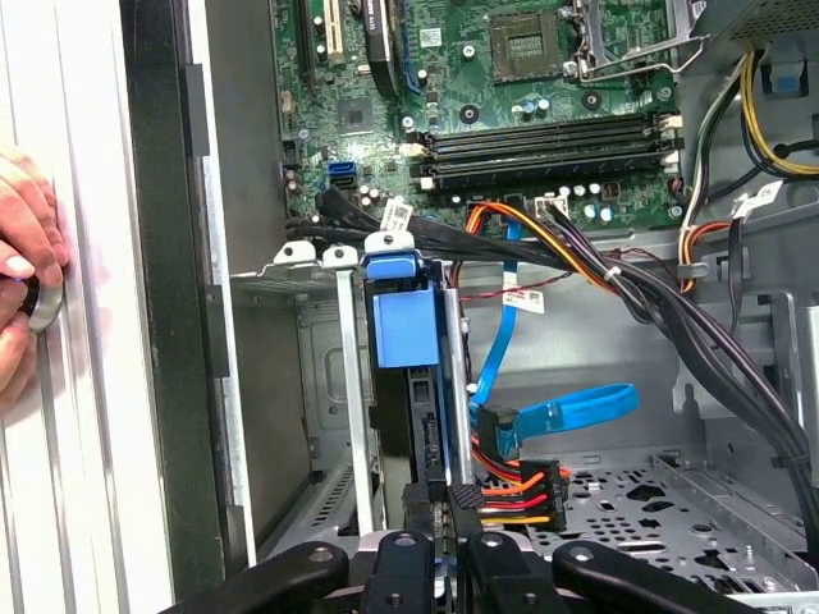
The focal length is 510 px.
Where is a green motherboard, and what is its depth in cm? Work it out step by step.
Position in the image: (481, 67)
Opposite edges: (280, 115), (667, 115)
Size in pixels = 667 - 280 = 387 px
True size ≈ 23.6 cm
Depth = focal length * true size / size in pixels = 510 * 23.6 / 387 = 31.1 cm
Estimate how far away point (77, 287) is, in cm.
35.7
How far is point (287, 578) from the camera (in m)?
0.098
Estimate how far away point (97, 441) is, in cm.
35.7
